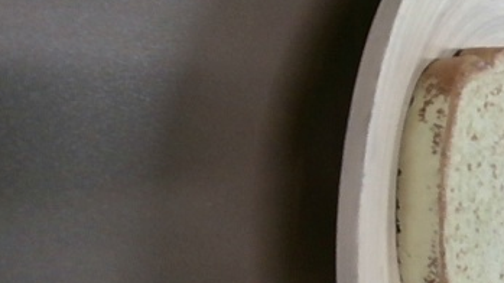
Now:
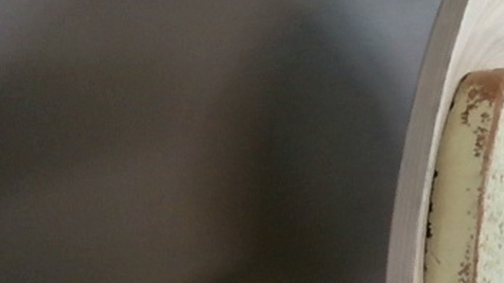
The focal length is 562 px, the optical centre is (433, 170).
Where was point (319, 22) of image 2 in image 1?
out of view
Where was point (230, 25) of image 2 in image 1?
out of view
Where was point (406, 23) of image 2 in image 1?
out of view
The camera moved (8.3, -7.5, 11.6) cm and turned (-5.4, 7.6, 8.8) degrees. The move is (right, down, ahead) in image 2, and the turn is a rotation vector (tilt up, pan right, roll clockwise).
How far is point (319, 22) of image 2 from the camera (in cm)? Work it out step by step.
Same point in image 1: out of view, so can't triangulate
Estimated depth ≈ 27.9 cm
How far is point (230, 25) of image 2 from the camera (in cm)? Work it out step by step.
Same point in image 1: out of view, so can't triangulate
Estimated depth ≈ 22.5 cm
